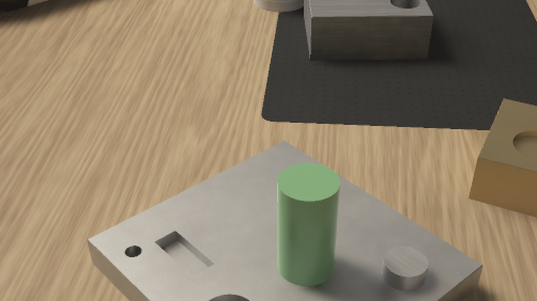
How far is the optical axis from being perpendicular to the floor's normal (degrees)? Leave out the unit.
35
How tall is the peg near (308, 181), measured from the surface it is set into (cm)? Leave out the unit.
5.6
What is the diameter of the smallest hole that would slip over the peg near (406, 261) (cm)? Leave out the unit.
2.3
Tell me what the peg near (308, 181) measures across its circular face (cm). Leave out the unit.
3.0
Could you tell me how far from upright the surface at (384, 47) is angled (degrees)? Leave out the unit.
0
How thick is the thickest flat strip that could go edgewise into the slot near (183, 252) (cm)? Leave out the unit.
1.4
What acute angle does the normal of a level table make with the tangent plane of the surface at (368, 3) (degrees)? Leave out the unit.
90
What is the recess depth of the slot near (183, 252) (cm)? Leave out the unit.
0.7
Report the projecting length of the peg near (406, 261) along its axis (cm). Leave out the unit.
1.0
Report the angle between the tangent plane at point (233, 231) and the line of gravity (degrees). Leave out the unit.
90
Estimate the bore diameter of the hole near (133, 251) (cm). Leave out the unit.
0.9
